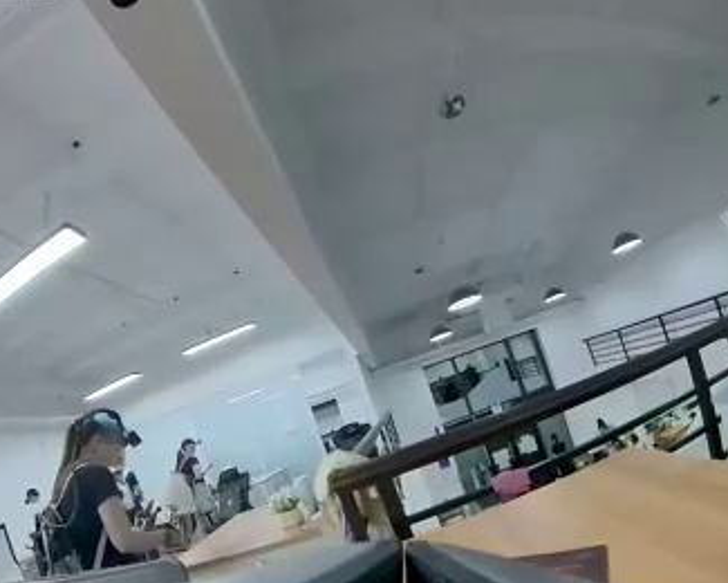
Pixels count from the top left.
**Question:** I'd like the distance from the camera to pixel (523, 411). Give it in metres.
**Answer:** 1.014 m

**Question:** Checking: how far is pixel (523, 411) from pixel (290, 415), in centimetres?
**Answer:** 465.1 cm

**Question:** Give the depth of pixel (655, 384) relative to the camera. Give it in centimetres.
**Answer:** 482.2 cm

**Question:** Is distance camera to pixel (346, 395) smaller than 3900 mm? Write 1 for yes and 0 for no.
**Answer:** 0

